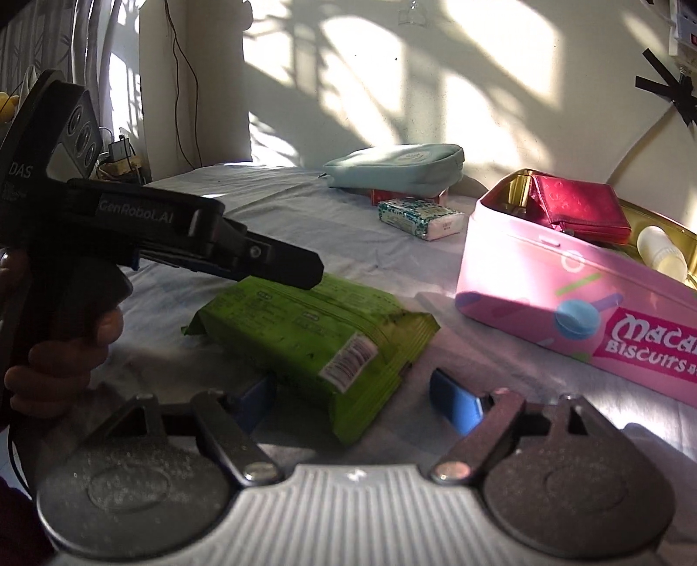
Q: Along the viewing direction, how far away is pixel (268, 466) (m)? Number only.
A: 0.058
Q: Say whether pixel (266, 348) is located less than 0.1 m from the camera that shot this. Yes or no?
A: No
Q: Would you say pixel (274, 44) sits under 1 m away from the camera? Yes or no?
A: Yes
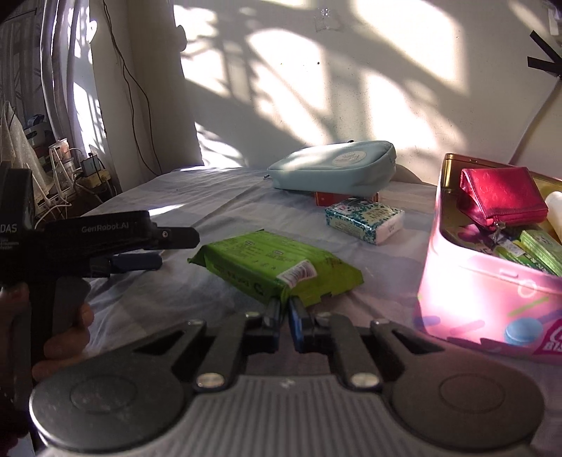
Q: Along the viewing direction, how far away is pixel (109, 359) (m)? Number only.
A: 0.056
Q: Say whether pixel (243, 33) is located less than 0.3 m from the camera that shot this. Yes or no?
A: No
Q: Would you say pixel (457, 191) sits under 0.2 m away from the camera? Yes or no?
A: No
